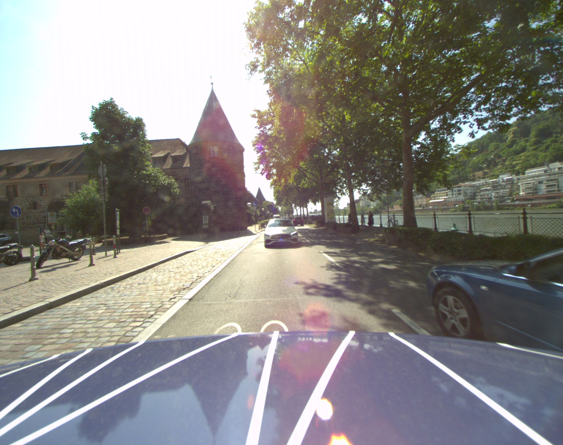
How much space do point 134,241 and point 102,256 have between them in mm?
8706

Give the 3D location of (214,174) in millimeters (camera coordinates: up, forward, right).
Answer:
(6079, 28294, -8623)

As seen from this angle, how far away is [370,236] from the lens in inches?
605

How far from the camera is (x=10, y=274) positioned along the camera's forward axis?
762 centimetres

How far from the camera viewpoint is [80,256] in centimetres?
947

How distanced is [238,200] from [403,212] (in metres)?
22.3

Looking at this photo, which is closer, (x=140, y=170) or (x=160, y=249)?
(x=160, y=249)

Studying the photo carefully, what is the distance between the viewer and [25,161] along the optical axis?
1376 inches

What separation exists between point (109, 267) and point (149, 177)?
13.6 metres

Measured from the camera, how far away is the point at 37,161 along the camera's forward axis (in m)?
35.1

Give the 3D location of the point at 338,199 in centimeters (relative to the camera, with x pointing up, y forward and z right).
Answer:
(367, 3637, 920)

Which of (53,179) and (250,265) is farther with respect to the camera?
(53,179)

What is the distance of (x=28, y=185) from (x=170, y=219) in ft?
80.3

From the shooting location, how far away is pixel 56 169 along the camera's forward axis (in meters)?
32.8

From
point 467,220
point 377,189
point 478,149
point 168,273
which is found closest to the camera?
point 168,273

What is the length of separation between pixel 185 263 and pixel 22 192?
41562mm

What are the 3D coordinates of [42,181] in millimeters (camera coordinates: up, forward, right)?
(5907, 31596, -34639)

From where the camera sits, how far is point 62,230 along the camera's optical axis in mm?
28625

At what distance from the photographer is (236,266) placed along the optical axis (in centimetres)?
789

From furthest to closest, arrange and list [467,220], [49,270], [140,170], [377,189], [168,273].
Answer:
[377,189]
[140,170]
[467,220]
[49,270]
[168,273]

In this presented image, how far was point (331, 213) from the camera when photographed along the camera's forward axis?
28.0 m

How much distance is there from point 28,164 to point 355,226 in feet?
161
